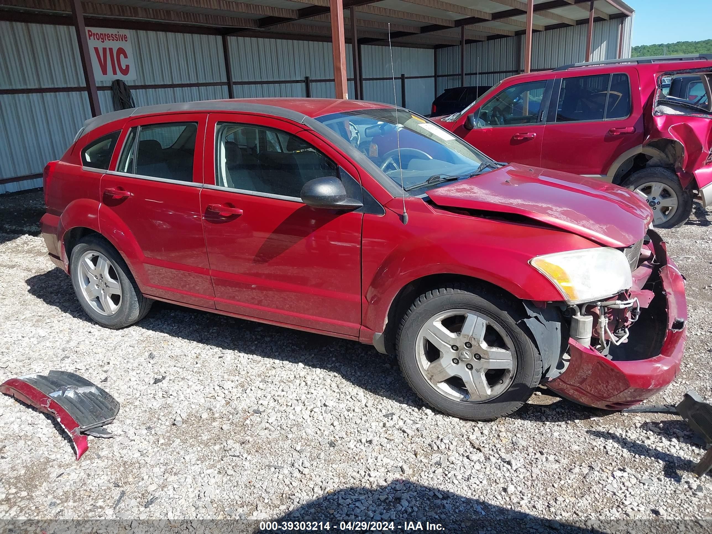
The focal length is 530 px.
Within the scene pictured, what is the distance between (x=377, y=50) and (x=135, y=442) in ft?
69.0

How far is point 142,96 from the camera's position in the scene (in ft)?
44.7

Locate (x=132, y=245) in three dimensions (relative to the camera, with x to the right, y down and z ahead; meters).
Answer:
(-1.70, -0.16, 4.04)

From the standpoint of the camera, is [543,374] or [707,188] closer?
[543,374]

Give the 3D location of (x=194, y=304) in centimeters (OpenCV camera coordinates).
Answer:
(-120, 28, 396)

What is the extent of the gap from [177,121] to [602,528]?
11.8ft

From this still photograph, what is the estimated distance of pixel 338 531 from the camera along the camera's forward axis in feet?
7.79

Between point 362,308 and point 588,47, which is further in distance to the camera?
point 588,47

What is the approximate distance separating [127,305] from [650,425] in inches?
149

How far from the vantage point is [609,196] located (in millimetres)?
3320

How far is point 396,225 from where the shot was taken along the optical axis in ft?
9.92

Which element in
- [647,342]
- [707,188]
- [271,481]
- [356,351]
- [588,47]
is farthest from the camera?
[588,47]

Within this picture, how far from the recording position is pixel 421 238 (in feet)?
9.68

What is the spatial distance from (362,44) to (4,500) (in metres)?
20.7

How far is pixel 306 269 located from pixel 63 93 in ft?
36.9

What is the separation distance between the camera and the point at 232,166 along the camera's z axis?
11.8 ft

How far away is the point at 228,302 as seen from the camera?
3775mm

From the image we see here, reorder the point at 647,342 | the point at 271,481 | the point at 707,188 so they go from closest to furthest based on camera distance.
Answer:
1. the point at 271,481
2. the point at 647,342
3. the point at 707,188

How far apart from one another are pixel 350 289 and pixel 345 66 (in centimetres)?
532

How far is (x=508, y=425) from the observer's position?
120 inches

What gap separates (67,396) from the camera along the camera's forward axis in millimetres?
3307

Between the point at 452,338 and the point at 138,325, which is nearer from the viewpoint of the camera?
the point at 452,338

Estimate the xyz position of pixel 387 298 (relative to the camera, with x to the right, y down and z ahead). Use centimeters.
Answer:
(18, 18, 309)
